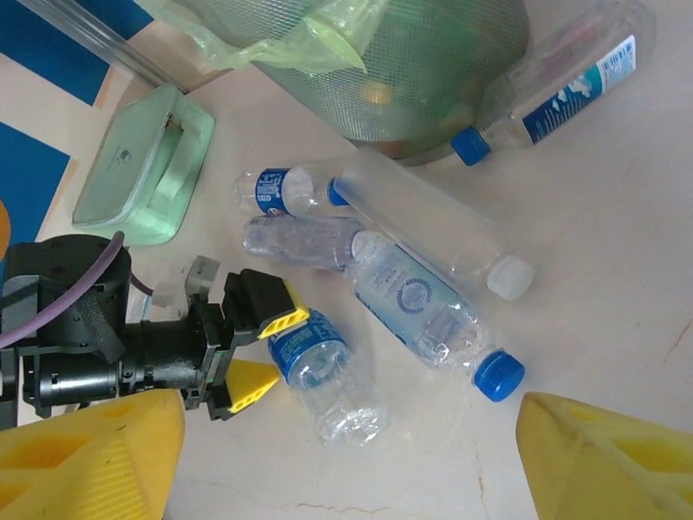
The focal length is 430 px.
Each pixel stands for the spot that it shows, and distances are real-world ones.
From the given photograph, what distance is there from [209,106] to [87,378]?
2.045 ft

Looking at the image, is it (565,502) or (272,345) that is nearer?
(565,502)

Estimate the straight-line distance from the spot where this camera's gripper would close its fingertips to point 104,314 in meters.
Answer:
0.236

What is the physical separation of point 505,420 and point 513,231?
0.149 metres

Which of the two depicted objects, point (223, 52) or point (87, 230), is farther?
point (87, 230)

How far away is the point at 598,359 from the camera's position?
0.932ft

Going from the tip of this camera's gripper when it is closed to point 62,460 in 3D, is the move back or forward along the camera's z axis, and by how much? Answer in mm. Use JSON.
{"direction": "back", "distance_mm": 22}

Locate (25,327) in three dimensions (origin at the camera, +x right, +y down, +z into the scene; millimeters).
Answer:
(-180, 38, 238)

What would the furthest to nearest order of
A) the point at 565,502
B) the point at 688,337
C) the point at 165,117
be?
1. the point at 165,117
2. the point at 688,337
3. the point at 565,502

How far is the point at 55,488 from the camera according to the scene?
0.056 meters

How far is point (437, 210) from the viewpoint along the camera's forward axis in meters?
0.344

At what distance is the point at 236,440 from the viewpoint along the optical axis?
1.491 ft

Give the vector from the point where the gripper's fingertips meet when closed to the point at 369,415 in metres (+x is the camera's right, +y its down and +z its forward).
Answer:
(0.020, 0.099, 0.270)

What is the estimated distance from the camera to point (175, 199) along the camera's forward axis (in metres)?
0.679

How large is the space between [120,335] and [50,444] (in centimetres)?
25.0

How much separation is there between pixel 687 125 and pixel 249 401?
16.64 inches

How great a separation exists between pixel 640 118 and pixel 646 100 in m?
0.016

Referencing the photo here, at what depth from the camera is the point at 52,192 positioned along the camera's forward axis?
29.07 inches

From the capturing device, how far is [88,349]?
278 millimetres

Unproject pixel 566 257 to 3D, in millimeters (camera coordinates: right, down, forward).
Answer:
(167, -2, 319)

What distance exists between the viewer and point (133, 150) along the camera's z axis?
2.269 feet

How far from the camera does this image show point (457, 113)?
370 millimetres

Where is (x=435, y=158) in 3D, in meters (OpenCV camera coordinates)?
(0.091, -0.101, 0.423)

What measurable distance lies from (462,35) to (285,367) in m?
0.301

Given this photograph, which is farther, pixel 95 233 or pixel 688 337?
pixel 95 233

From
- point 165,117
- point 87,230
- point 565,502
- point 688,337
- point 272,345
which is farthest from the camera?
point 87,230

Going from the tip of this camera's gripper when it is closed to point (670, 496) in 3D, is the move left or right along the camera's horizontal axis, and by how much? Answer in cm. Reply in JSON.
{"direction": "right", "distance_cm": 4.2}
